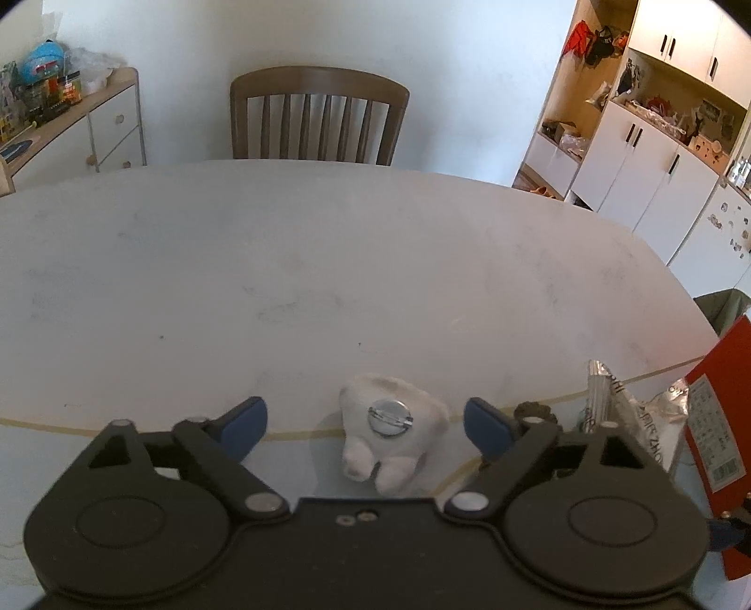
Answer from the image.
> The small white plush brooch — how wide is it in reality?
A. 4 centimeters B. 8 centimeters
A. 4 centimeters
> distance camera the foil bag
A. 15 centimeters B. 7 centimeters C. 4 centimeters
A. 15 centimeters
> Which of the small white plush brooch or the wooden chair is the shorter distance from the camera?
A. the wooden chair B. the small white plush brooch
B. the small white plush brooch
